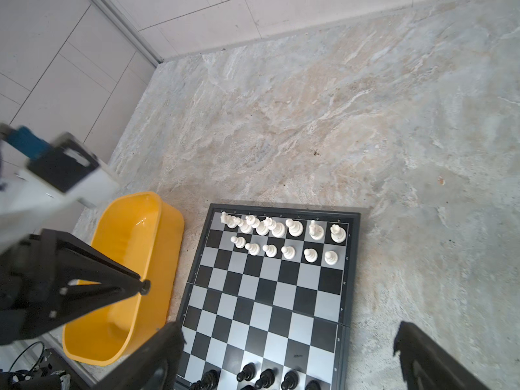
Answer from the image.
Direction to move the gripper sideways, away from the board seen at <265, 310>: right.
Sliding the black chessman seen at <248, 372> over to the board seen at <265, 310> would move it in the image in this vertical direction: up.
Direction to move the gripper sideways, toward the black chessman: left.
